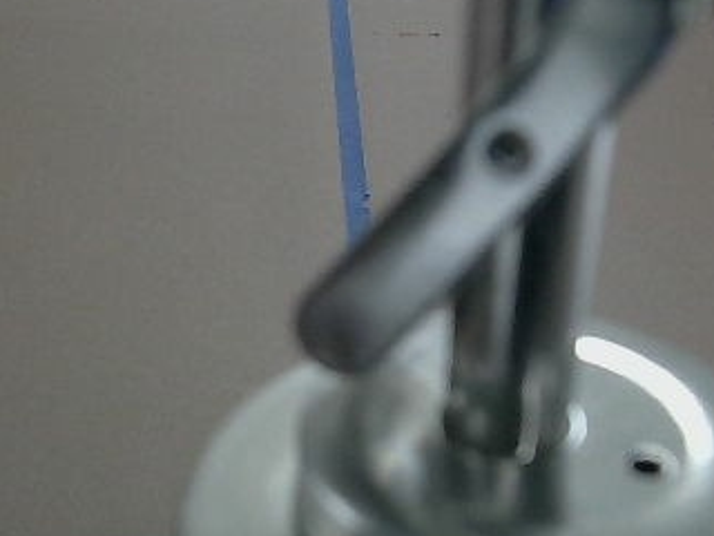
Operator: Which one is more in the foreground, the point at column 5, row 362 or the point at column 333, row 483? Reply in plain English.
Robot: The closer one is the point at column 333, row 483.
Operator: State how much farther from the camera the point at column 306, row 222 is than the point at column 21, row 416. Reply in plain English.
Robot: Just about 89 mm.
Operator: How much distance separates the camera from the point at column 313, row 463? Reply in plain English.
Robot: Roughly 136 mm from the viewpoint.
